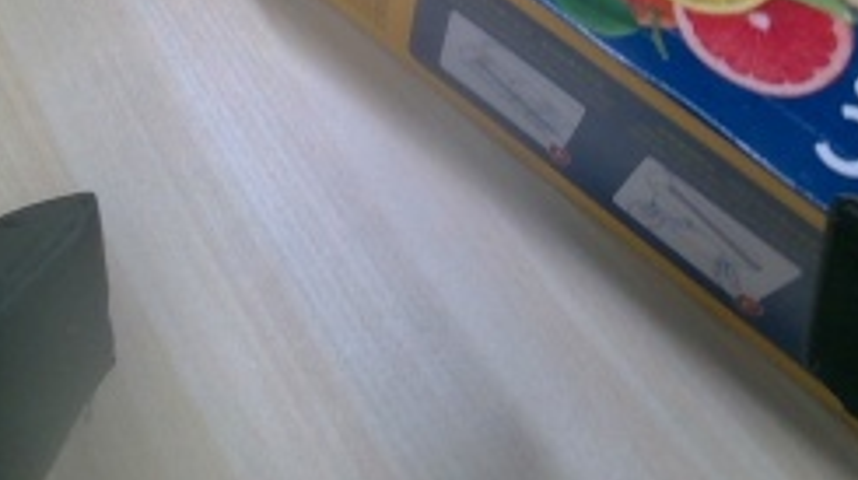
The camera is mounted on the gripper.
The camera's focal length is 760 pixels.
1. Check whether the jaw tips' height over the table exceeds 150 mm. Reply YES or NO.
NO
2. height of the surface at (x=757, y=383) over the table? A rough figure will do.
Its height is 0 mm.
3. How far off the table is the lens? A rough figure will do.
The camera is at 167 mm.
